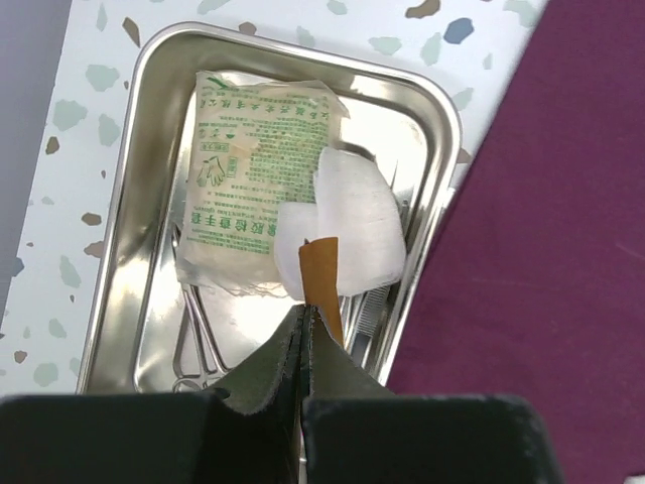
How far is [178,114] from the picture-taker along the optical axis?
22.7 cm

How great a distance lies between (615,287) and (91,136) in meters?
0.32

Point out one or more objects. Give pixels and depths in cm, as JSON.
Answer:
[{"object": "flat plum-purple square cloth", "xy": [564, 253], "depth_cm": 21.0}, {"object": "small translucent white plastic packet", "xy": [348, 227], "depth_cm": 19.6}, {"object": "shiny rectangular steel tray", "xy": [146, 273], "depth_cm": 24.4}]

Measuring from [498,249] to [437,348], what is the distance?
0.213ft

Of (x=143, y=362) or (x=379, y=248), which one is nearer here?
(x=379, y=248)

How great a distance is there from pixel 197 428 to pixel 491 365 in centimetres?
22.2

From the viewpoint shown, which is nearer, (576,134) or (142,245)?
(576,134)

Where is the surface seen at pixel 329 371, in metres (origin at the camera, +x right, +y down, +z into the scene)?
(0.000, 0.027, 0.085)

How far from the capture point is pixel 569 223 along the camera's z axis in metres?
0.21

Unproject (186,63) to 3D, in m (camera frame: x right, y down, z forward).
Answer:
(-0.076, -0.097, 0.207)

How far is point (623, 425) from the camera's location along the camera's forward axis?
0.22m

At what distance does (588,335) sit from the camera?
21.3cm

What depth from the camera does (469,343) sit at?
0.725 ft

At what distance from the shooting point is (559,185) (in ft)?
0.68

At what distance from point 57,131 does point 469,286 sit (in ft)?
0.88

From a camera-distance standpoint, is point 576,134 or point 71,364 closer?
point 576,134

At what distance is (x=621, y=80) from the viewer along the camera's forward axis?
198 millimetres

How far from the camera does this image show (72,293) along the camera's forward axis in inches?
10.16
